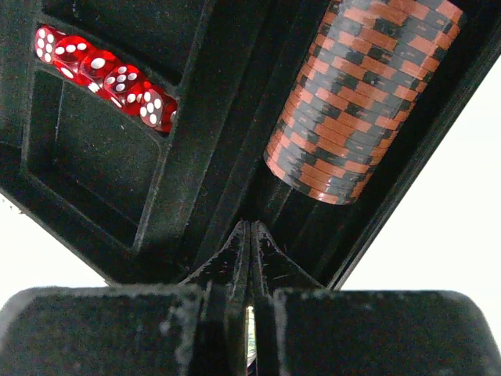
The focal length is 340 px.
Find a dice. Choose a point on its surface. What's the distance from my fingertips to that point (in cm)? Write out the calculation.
Where the fingertips would meet: pixel (250, 229), depth ≈ 14.9 cm
Dice: pixel (72, 50), depth ≈ 16.7 cm
Ahead = object depth − fingertip depth = 16.7 − 14.9 = 1.8 cm
Right of the fingertips ≈ -8.9 cm
Down from the fingertips ≈ -8.7 cm
Straight-line distance = √(ahead² + right² + down²) = √(1.8² + (-8.9)² + (-8.7)²) = 12.6 cm
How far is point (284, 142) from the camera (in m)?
0.12
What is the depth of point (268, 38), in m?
0.14
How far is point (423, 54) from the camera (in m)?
0.10
